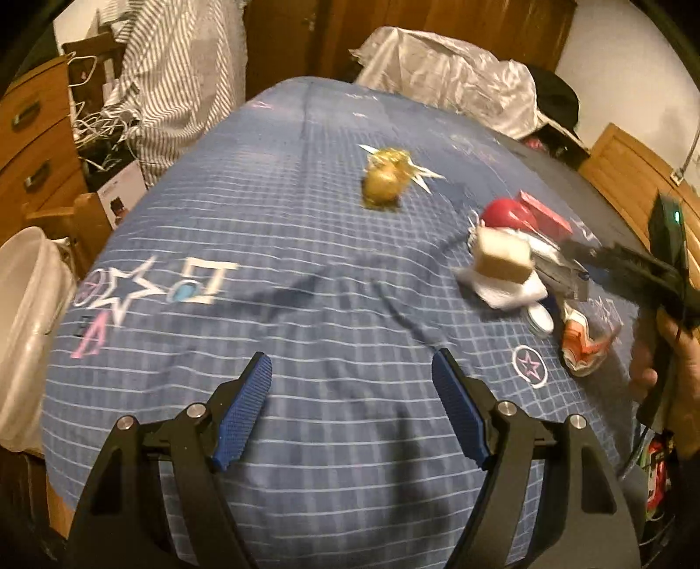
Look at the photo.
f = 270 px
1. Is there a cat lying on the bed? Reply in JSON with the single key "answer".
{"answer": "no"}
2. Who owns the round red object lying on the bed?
I can't tell from the photo who owns it.
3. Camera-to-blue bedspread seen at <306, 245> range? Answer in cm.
20.8
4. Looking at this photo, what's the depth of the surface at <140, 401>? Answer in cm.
9.8
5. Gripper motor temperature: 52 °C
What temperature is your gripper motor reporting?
My gripper motor is reporting 52 °C.
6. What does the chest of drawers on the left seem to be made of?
Brown wood
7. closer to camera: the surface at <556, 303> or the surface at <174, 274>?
surface at <174, 274>
